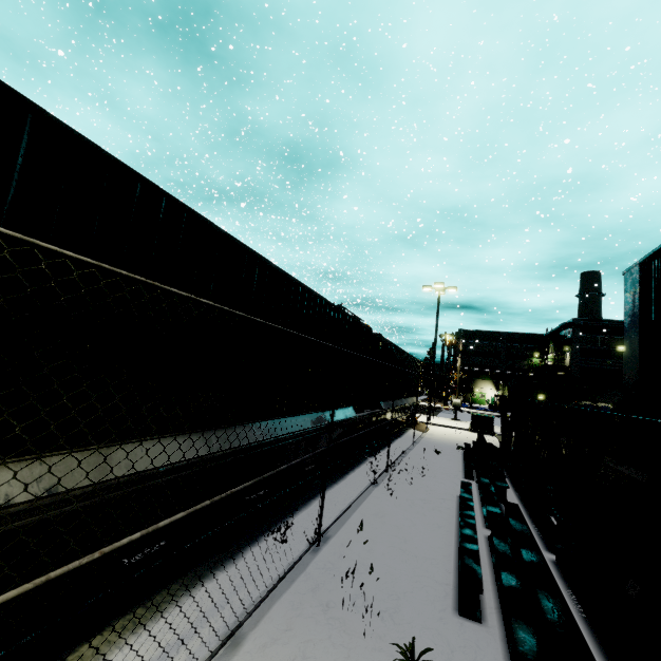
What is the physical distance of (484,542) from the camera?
20.2 ft

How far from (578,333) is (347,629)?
59.1 meters

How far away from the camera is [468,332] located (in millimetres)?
70698

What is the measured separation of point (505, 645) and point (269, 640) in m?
2.54

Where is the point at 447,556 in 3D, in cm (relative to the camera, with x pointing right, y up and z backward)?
(187, -364, -544)

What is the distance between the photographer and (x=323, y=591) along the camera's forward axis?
13.8ft

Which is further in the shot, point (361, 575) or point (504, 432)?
point (504, 432)

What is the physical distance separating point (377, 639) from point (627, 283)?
11129 mm

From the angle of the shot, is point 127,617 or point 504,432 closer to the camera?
point 127,617

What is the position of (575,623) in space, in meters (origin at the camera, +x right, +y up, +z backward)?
(2.24, -2.67, -3.10)

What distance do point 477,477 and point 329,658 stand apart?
8.78 metres

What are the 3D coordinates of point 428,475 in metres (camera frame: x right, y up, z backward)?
(2.95, -4.39, -10.22)

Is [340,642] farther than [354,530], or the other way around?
[354,530]

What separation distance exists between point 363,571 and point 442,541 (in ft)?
6.57

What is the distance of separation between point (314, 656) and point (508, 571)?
9.38 ft

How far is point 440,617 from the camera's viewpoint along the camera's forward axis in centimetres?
399

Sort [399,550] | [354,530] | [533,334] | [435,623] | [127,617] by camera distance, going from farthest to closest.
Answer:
1. [533,334]
2. [354,530]
3. [399,550]
4. [435,623]
5. [127,617]

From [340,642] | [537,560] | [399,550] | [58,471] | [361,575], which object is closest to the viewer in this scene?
[58,471]

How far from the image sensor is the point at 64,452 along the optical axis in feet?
8.29

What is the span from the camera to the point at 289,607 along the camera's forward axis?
3.83 m

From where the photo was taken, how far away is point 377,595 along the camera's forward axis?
425 cm

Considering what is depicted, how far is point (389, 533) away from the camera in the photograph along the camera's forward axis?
599cm

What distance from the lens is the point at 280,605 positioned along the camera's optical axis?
3838 mm
